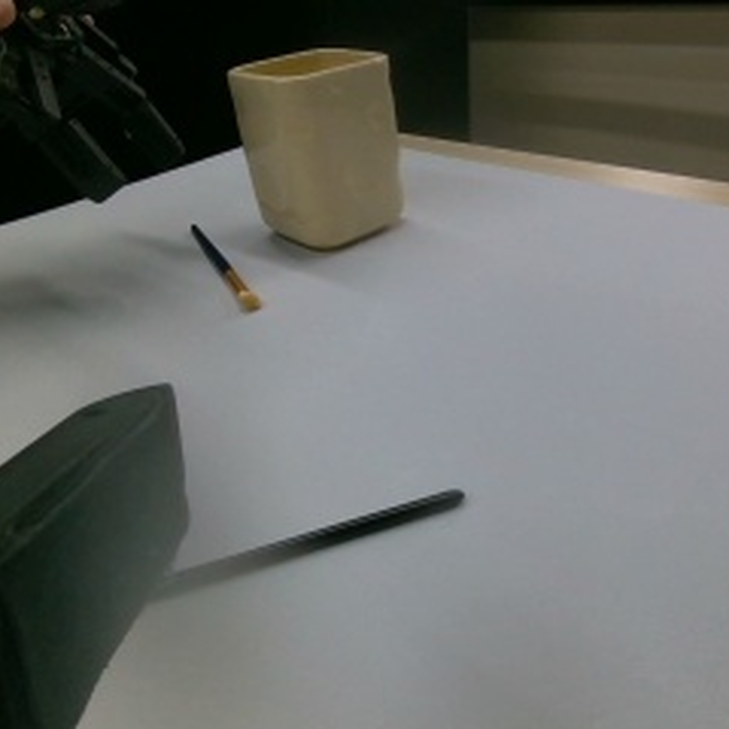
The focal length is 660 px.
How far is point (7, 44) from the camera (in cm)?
34.0
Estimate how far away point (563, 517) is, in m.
0.229
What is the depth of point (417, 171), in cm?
55.9
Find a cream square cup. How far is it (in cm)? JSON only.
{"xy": [311, 98], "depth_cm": 38.3}
